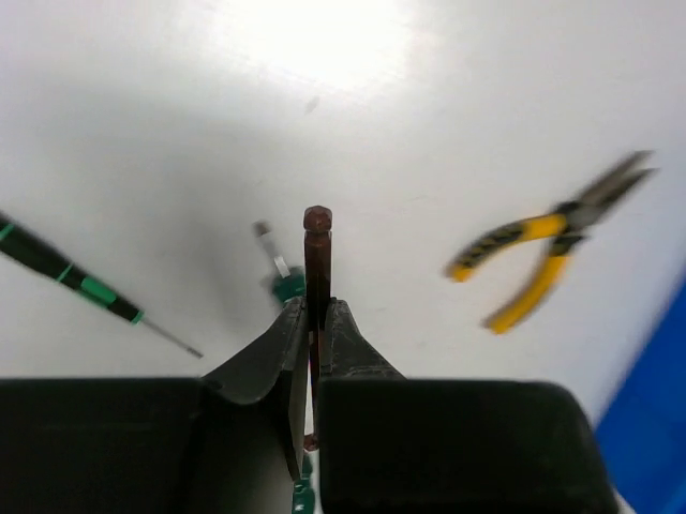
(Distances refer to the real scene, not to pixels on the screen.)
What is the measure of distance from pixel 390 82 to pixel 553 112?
11.3cm

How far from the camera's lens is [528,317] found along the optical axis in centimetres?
33.5

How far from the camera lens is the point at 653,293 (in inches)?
13.90

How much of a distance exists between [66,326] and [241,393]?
0.248 meters

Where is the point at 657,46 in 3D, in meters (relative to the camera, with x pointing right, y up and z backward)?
(0.207, 0.138, -0.267)

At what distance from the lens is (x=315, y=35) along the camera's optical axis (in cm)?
22.7

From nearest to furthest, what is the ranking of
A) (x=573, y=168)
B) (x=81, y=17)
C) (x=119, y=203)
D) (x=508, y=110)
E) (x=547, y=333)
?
(x=81, y=17)
(x=119, y=203)
(x=508, y=110)
(x=573, y=168)
(x=547, y=333)

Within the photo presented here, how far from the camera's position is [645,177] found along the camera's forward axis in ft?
0.980

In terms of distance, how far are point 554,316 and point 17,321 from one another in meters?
0.384

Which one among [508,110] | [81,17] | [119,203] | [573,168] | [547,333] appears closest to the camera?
[81,17]

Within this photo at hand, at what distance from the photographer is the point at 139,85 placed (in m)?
0.220

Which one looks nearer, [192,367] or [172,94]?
[172,94]

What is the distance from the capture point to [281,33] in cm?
22.4

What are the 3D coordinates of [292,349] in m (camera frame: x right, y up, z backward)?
(-0.010, -0.020, -0.097)

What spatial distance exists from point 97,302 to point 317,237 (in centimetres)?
18.6

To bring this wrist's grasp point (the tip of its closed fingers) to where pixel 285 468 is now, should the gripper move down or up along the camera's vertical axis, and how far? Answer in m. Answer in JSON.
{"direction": "down", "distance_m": 0.021}

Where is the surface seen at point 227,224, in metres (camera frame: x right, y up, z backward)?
(-0.066, 0.023, -0.258)

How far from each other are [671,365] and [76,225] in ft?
1.502

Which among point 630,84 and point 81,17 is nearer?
point 81,17

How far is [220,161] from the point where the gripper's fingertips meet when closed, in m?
0.134

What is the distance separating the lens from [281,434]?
0.071 metres

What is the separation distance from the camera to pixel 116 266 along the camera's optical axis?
0.255 m

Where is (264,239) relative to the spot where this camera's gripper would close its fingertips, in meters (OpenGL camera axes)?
(-0.039, 0.030, -0.116)

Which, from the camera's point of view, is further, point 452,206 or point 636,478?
point 636,478

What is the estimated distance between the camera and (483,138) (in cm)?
26.8

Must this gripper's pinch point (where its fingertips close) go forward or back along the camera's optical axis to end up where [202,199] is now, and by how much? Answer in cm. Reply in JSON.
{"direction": "forward", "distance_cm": 10.0}

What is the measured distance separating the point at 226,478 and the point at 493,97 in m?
0.269
